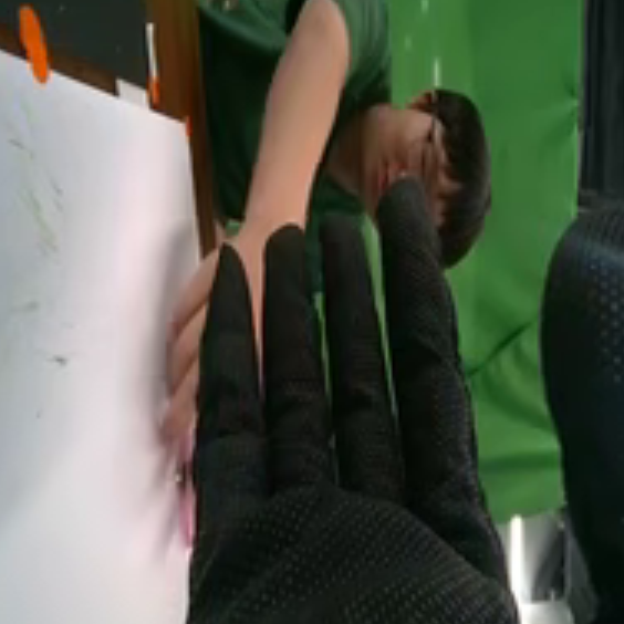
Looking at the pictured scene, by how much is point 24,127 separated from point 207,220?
0.766ft

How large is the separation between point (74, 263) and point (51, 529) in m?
0.079

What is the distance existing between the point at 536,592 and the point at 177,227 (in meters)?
3.716

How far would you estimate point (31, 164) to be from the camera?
0.187 meters

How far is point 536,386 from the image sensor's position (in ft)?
4.200

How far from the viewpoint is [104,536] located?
0.224 meters

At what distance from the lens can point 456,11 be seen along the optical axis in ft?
3.940

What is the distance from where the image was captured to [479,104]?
1.217m

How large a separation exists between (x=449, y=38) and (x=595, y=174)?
1.412 m

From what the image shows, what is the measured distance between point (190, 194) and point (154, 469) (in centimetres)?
16.2

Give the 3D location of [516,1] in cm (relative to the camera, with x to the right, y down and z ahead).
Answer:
(66.0, -56.4, 117.9)

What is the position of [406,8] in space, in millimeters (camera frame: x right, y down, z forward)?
(311, -560, 1217)

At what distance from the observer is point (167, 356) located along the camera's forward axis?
31.1 centimetres

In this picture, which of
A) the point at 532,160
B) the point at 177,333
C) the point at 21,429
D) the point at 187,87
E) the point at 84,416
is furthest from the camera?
the point at 532,160

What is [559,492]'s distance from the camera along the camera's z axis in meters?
1.306

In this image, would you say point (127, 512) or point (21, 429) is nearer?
point (21, 429)

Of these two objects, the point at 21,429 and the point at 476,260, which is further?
the point at 476,260

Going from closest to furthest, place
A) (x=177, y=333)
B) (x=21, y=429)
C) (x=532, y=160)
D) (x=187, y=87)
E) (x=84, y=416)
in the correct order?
(x=21, y=429) < (x=84, y=416) < (x=177, y=333) < (x=187, y=87) < (x=532, y=160)

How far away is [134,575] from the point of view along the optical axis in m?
0.251

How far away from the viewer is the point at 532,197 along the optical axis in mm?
1220

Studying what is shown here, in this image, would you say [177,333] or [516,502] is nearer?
[177,333]

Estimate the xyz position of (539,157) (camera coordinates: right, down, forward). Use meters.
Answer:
(0.754, -0.288, 1.205)

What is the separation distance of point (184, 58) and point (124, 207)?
154 millimetres
